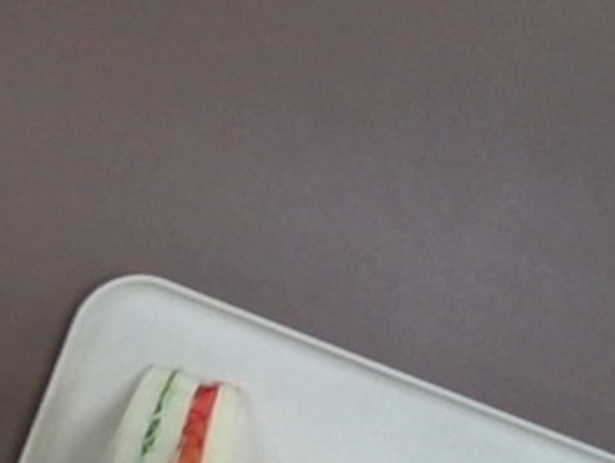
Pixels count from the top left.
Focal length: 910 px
Question: At what distance from the camera does the spot at (192,410) appear? I need it in meters.
Answer: 0.431

Question: Estimate the camera's range to the spot at (597,227). I need it in meters.
Answer: 0.477

Question: What's the range from the camera to the spot at (129,302)? I need it in meters.
Answer: 0.442

Question: Need depth of the spot at (328,19) from the camera. I need it in meters.
Answer: 0.460

Question: How much is the distance from the spot at (129,302) to the spot at (328,19)? I need it in meters.
Answer: 0.170

Question: Could you estimate how far the spot at (335,22) is from the camera? I need it in meters.
Answer: 0.460

Question: Is the spot at (604,223) out past 0.3 meters from the camera? Reply YES or NO.
Answer: YES.

